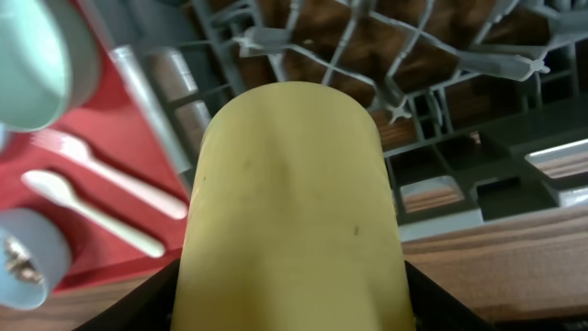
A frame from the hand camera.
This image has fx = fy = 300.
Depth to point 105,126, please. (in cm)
It's 27.3 centimetres away.

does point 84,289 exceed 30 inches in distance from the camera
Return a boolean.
false

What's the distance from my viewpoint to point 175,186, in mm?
283 millimetres from the camera.

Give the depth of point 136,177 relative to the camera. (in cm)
Its depth is about 28.8 centimetres.

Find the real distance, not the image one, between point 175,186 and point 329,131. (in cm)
I'd say 23.6 centimetres.

